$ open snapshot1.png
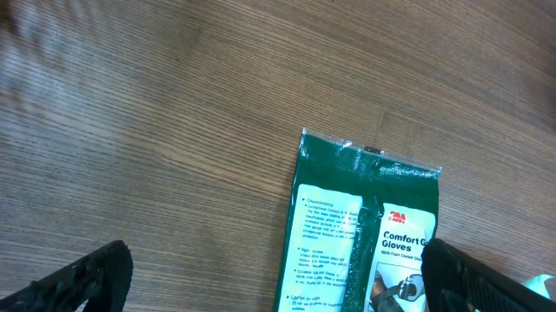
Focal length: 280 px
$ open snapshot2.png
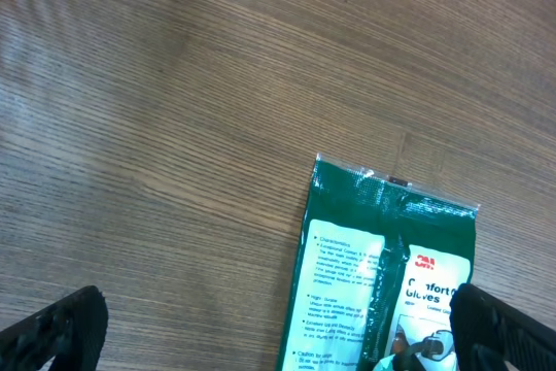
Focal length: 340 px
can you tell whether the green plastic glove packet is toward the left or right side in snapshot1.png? Right
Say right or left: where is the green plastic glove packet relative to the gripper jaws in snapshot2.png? Right
